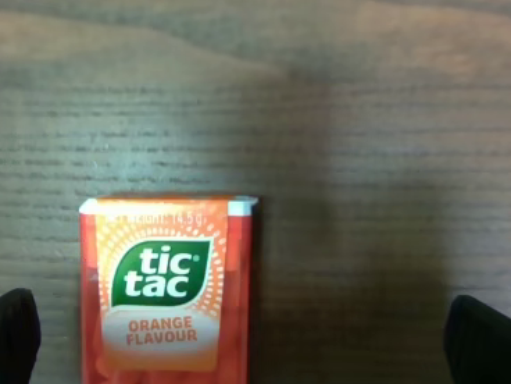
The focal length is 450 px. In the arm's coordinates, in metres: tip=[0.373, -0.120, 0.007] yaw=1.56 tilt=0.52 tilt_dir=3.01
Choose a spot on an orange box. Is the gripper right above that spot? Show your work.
Orange box: at (165, 245)
Going straight down, the gripper lands at: (233, 323)
Gap right in the image ≈ -0.015 m
Gap up in the image ≈ 0.016 m
Image right, in the arm's axes = (cos(yaw), sin(yaw)) = (cos(1.56), sin(1.56)) = (0.011, 1.000)
Image up, in the arm's axes = (-sin(yaw), cos(yaw)) = (-1.000, 0.011)
Move = gap right · image right + gap up · image up = -0.015 · (0.011, 1.000) + 0.016 · (-1.000, 0.011) = (-0.016, -0.015) m
New position = tip + move = (0.373, -0.120) + (-0.016, -0.015) = (0.357, -0.135) m
Distance to move = √((-0.016)² + (-0.015)²) = 0.022 m
Lined up (within 0.02 m)? 0.022 ≥ 0.02, so no
